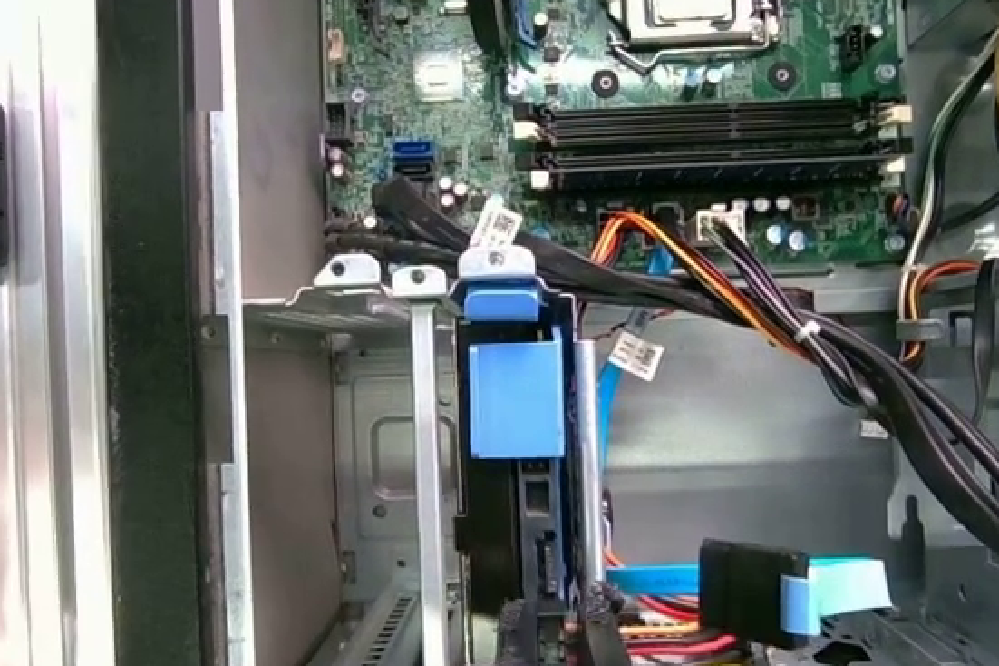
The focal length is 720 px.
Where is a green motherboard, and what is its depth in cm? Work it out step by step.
Pixel: (408, 71)
Edge pixels: (325, 86), (900, 86)
Apparent size = 900 - 325 = 575 px
True size ≈ 24.3 cm
Depth = focal length · true size / apparent size = 720 · 24.3 / 575 = 30.4 cm
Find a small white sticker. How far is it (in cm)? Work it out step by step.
Pixel: (637, 356)
Edge pixels: (615, 344), (657, 365)
Apparent size = √((657 - 615)² + (365 - 344)²) = 47 px
True size ≈ 1.7 cm
Depth = focal length · true size / apparent size = 720 · 1.7 / 47 = 26.0 cm
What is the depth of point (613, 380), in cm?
26.3
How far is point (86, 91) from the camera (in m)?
0.326
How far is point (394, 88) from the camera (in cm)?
30.4
